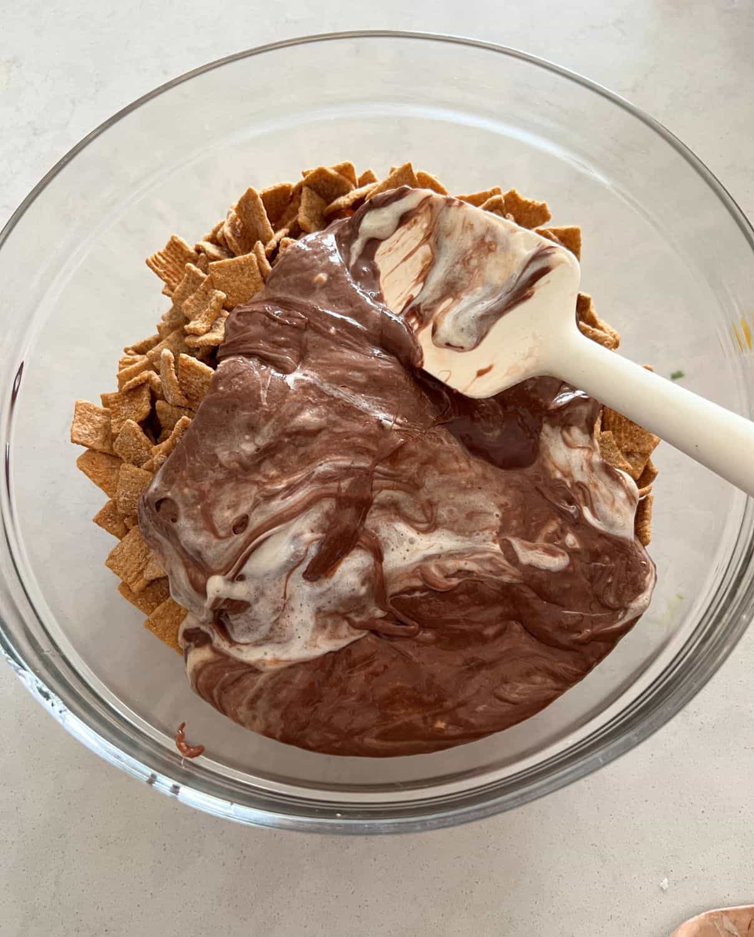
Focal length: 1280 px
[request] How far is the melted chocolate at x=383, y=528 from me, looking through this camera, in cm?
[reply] The melted chocolate at x=383, y=528 sits about 47.9 cm away.
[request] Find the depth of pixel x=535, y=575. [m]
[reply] That's 0.482 m.
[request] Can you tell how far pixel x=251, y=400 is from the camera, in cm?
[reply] The camera is 46.9 cm from pixel x=251, y=400.
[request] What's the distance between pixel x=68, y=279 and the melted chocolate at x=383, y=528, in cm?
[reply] Estimated: 20.0 cm.
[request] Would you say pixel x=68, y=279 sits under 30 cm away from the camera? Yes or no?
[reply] no
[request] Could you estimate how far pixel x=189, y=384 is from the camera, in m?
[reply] That's 0.512 m.
